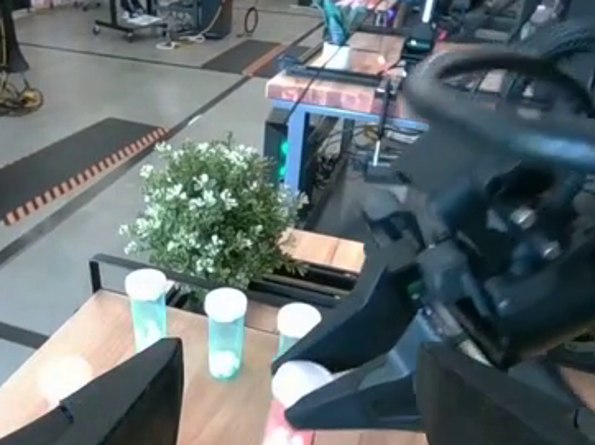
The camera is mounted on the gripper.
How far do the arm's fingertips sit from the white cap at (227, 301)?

About 9.4 inches

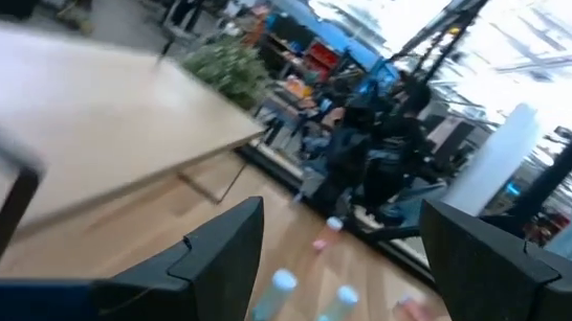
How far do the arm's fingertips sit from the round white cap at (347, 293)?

About 13.7 inches

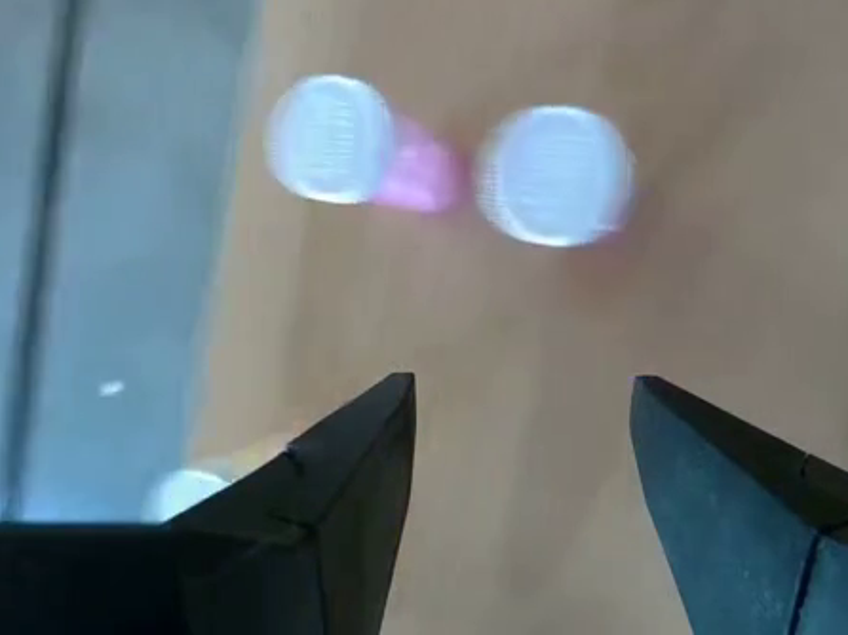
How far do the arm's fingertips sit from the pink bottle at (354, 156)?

About 2.5 inches

